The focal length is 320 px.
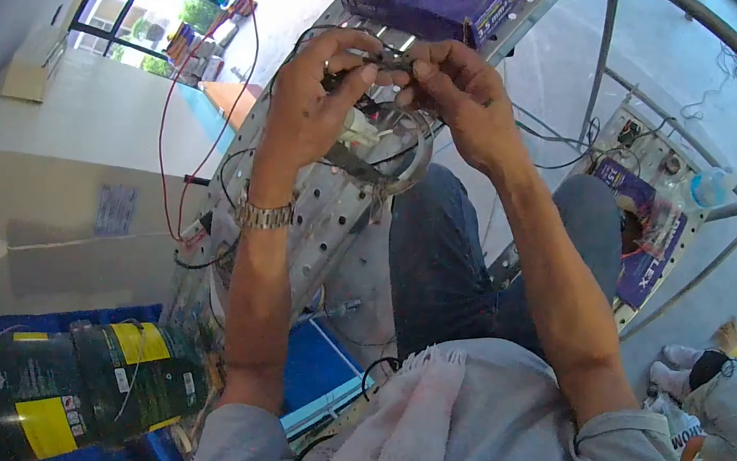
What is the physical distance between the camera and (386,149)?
470 millimetres

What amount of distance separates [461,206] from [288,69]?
1.303 ft

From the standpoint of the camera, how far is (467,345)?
38.7 centimetres

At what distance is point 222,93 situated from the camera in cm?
251.0

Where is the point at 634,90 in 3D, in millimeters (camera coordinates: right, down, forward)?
(700, -396, 588)

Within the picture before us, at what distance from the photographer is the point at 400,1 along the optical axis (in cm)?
38.4

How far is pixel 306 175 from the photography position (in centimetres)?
54.2

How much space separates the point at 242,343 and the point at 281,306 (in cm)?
6.1

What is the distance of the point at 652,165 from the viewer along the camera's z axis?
55.6 centimetres

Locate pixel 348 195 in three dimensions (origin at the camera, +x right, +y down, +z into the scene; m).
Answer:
(-0.031, -0.053, 0.493)

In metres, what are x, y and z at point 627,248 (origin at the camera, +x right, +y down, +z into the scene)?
(0.572, 0.034, 0.549)

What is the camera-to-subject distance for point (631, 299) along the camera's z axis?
0.537 m

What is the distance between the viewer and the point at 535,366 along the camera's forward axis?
0.333 metres

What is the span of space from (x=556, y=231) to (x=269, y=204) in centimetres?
27.8

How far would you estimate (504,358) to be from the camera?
1.149ft

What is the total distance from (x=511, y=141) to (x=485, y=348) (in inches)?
10.28
